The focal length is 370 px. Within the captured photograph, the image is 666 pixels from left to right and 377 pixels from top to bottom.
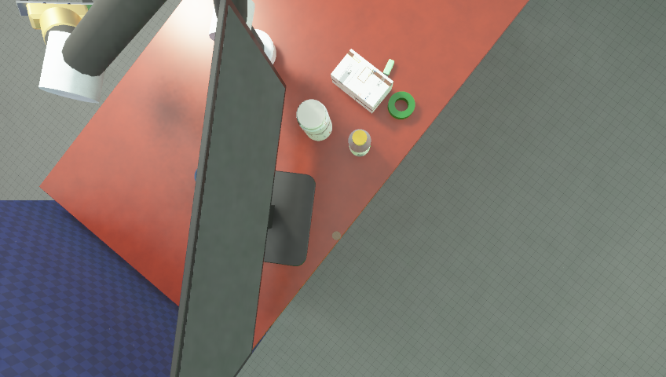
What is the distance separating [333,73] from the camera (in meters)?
0.829

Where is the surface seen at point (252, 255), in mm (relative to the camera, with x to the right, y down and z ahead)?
(-153, 128, 702)

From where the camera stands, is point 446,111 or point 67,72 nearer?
point 67,72

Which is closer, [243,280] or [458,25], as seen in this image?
[243,280]

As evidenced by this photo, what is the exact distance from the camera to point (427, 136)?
1608 mm

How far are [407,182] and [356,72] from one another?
0.861 metres

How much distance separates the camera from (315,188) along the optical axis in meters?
0.880

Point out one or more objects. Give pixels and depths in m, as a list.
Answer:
- box [361,81]: 0.823 m
- bottle [359,142]: 0.752 m
- jar [314,119]: 0.745 m

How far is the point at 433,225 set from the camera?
1.594 metres

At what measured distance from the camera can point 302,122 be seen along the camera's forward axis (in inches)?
29.39

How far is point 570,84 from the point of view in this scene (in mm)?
1571

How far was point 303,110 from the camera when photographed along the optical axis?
0.747 m

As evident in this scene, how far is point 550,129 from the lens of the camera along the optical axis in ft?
5.154

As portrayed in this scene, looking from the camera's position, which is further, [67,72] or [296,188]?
[296,188]

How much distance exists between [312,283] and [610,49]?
1.620m

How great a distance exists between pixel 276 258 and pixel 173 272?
25.9 centimetres

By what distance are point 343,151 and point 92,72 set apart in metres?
0.516

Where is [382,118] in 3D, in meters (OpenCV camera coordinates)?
(0.119, -0.165, 0.877)
